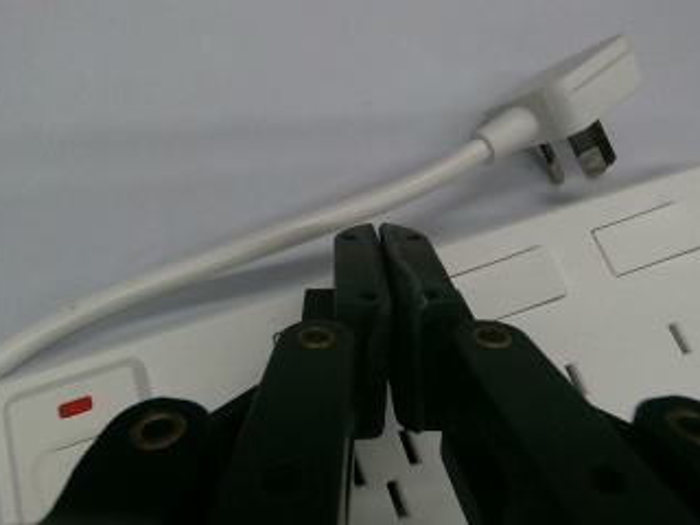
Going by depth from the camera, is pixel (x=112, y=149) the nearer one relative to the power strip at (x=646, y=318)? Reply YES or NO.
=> NO
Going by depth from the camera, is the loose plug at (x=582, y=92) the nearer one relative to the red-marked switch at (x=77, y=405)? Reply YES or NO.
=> NO
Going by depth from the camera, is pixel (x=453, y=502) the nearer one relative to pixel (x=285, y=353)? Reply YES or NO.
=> NO
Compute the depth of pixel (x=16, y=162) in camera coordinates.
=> About 14.3 centimeters
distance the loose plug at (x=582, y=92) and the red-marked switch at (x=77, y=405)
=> About 14.7 centimeters
